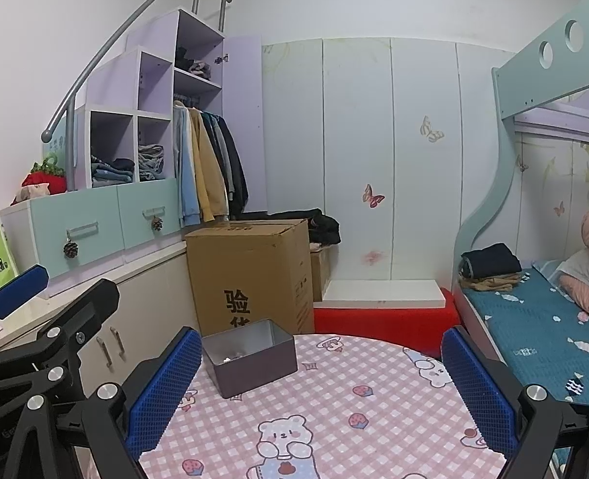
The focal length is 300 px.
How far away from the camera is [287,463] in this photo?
0.293 metres

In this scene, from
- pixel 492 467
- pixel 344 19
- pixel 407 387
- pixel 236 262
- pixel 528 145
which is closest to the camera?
pixel 492 467

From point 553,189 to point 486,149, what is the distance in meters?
0.534

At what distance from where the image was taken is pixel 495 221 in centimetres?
146.3

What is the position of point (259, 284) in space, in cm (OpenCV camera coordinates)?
(-13.5, 16.9, 112.5)

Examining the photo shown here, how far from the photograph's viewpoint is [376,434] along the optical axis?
1.059ft

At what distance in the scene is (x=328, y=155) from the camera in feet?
5.452

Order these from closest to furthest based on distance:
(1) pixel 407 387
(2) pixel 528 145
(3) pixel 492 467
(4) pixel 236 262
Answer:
(3) pixel 492 467 < (1) pixel 407 387 < (4) pixel 236 262 < (2) pixel 528 145

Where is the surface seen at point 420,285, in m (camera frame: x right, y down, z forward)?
(0.707, 0.260, 1.581)

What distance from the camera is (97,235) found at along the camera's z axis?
34.29 inches

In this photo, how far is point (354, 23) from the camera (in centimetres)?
144.9

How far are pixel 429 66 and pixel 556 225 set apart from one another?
1.254 meters

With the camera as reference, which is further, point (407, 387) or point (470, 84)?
point (470, 84)

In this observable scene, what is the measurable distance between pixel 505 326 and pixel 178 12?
209.1cm

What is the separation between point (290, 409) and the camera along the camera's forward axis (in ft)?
1.284

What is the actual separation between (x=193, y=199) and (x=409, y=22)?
158.7 centimetres

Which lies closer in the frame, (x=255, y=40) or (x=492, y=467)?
(x=492, y=467)

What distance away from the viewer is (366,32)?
4.739 feet

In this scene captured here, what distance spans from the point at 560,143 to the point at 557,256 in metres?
0.727

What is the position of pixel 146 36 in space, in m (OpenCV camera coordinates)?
(-0.817, -1.069, 1.185)

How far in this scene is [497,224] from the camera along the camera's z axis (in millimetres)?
1463

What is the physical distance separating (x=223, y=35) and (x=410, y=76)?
1159mm

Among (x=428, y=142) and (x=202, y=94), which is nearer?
(x=428, y=142)
